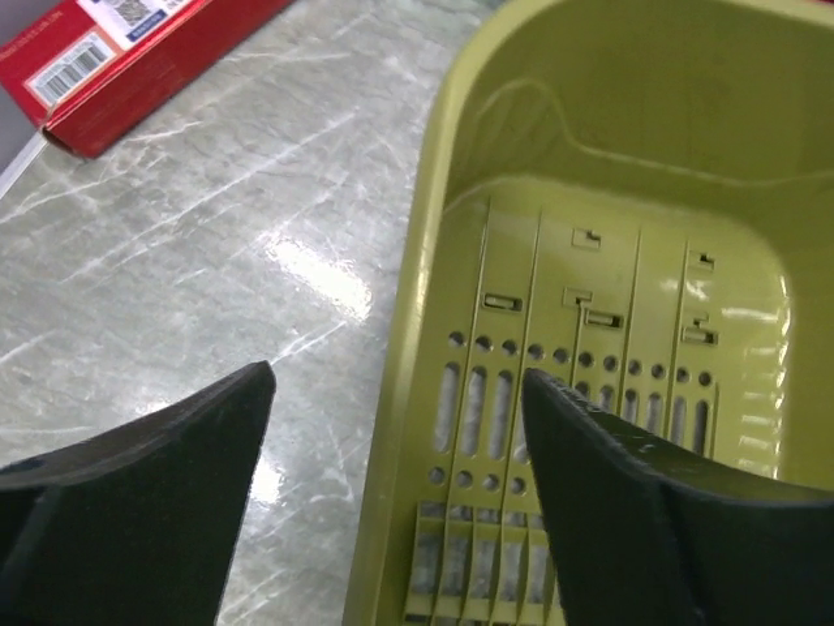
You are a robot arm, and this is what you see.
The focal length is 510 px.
Operator: To centre the basket at 620,231 by trimming the frame, which side should I trim, left or right?
Robot: Left
Operator: Which way should the red box at 97,64 be pushed to move it toward the middle of the photo, left or right?
Robot: Right
